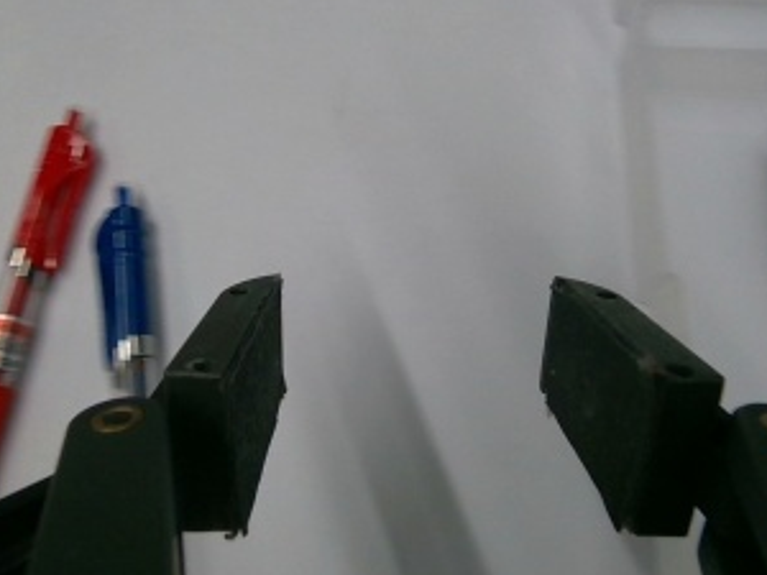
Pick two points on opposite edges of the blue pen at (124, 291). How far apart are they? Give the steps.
Real size ≈ 1.2 cm
Edges: (103, 293), (147, 290)
Size in pixels = √((147 - 103)² + (293 - 290)²) = 44 px
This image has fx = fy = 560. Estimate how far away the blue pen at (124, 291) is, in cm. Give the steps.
Distance from the camera = focal length × real size / size in pixels = 560 × 1.2 / 44 = 15.3 cm
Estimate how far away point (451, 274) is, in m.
0.164
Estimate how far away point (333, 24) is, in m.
0.204
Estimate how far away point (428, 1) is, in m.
0.204
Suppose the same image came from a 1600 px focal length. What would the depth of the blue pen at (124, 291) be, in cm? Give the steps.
Distance from the camera = focal length × real size / size in pixels = 1600 × 1.2 / 44 = 43.6 cm
